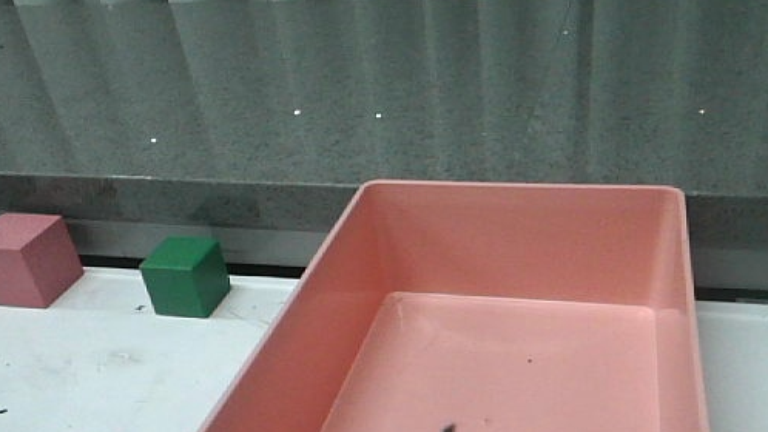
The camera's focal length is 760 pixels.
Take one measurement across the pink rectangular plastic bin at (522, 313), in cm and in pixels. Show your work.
Actual span ~ 23.5 cm
Edge pixels: (246, 367), (707, 430)
Apparent span = sqrt((707 - 246)**2 + (430 - 367)**2) = 465 px
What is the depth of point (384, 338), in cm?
58.4
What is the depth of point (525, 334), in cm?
57.5
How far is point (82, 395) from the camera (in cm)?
56.6
